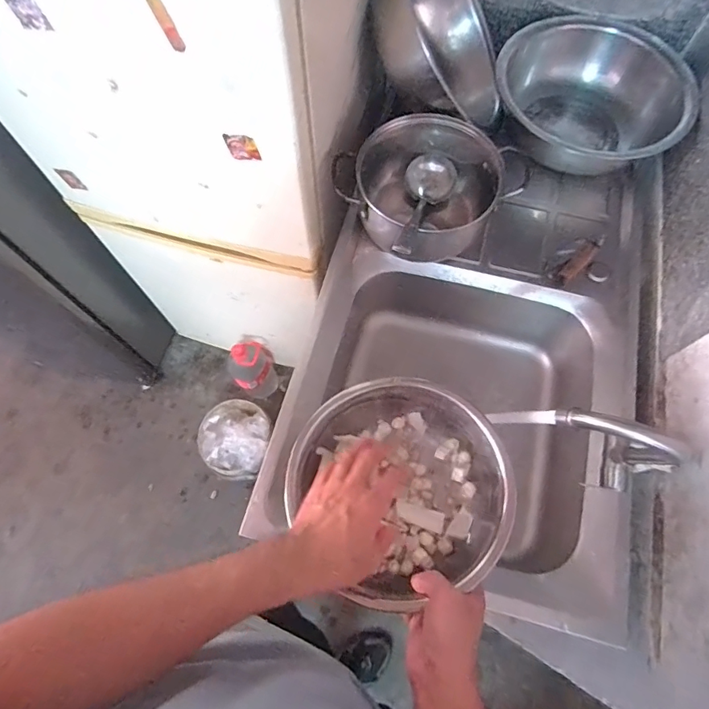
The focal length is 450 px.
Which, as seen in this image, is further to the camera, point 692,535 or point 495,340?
point 495,340

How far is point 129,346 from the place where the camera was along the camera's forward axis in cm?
153.3

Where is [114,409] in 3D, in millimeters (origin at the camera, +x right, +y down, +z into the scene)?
(-787, 182, 1489)

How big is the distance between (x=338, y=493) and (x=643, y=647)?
18.57 inches

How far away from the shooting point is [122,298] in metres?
1.480

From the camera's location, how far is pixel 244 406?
1394 mm

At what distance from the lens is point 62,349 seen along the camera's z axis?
5.085 feet

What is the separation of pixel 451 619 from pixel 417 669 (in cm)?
5.1

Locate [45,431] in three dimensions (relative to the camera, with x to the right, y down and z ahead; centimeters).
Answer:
(-99.4, 24.6, 146.1)

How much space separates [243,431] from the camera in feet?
4.231

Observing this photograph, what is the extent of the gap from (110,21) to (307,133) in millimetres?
240

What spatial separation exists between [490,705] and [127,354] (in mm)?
1549

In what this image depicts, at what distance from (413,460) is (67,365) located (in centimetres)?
143.4

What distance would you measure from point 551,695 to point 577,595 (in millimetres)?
1092

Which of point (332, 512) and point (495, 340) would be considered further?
point (495, 340)

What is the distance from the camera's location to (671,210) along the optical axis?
2.563 ft

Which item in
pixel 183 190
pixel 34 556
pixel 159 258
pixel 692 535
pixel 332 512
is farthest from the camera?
pixel 34 556

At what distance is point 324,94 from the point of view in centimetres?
67.4

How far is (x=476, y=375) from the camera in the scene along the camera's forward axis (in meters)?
0.885

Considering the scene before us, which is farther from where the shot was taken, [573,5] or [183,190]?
[573,5]

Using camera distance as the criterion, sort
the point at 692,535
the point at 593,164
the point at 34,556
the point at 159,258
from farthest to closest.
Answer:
the point at 34,556, the point at 159,258, the point at 593,164, the point at 692,535

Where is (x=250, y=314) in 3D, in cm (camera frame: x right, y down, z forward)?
(-30.6, -11.6, 133.2)

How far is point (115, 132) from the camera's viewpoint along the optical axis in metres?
0.660
